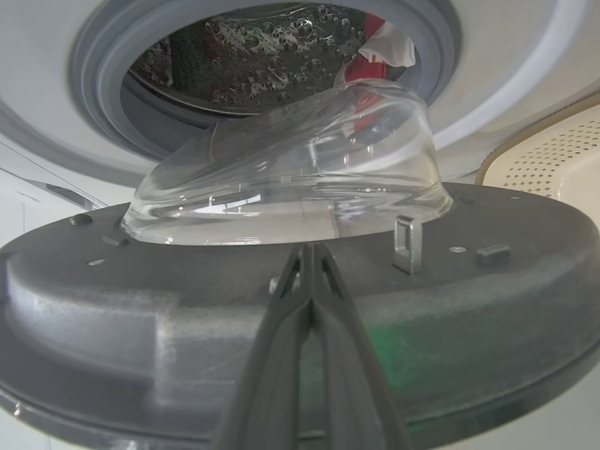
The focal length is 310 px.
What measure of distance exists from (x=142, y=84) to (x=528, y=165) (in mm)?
484

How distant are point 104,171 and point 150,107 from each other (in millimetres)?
86

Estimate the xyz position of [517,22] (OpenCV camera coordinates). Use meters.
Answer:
(0.163, -0.152, 0.232)

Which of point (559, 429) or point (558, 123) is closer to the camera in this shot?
point (558, 123)

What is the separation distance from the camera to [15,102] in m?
0.23

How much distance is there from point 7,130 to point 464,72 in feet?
1.32

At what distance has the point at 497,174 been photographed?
0.42 meters

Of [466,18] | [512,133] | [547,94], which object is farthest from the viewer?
[512,133]

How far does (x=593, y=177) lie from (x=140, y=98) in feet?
1.90

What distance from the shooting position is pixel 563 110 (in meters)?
0.34

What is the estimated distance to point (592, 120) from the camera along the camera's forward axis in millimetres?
338

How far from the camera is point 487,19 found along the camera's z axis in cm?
23.1

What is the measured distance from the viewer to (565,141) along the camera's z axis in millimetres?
380

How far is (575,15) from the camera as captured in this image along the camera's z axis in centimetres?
21.0

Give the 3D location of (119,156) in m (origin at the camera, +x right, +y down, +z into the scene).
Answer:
(-0.186, -0.070, 0.317)

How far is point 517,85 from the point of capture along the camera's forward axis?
0.30 meters

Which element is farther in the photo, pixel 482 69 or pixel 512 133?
pixel 512 133
